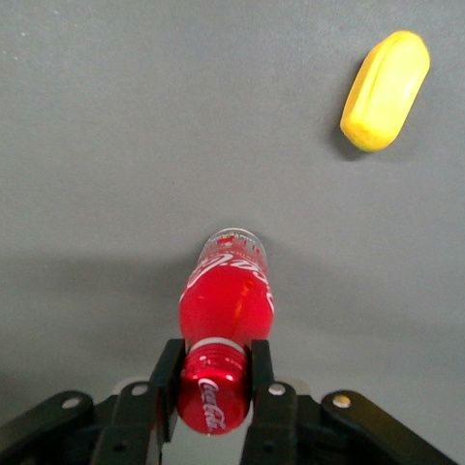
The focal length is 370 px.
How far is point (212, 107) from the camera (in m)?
0.295
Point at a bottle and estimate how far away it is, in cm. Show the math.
Pixel: (226, 300)
Edge pixels: (180, 330), (268, 332)
Apparent size = sqrt((268 - 180)^2 + (332 - 330)^2) = 88 px
Real size: about 4.0 cm
Depth = focal length * real size / apparent size = 370 * 4.0 / 88 = 16.8 cm
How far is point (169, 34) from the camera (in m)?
0.285
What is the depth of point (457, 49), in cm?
28.1
